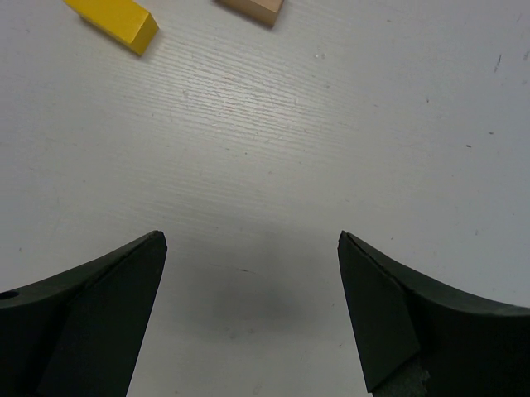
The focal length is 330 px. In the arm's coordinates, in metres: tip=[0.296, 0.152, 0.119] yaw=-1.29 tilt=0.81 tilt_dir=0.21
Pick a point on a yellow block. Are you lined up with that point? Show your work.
Yellow block: at (116, 18)
Going straight down, the gripper lands at: (247, 213)
Gap right in the image ≈ -0.086 m
Gap up in the image ≈ 0.131 m
Image right, in the arm's axes = (cos(yaw), sin(yaw)) = (cos(-1.29), sin(-1.29)) = (0.277, -0.961)
Image up, in the arm's axes = (-sin(yaw), cos(yaw)) = (0.961, 0.277)
Move = gap right * image right + gap up * image up = -0.086 * (0.277, -0.961) + 0.131 * (0.961, 0.277) = (0.102, 0.119) m
Goal = tip + move = (0.296, 0.152) + (0.102, 0.119) = (0.398, 0.271) m
Length of the move = sqrt(0.102^2 + 0.119^2) = 0.157 m
Lined up (within 0.02 m)? 0.157 >= 0.02, so no
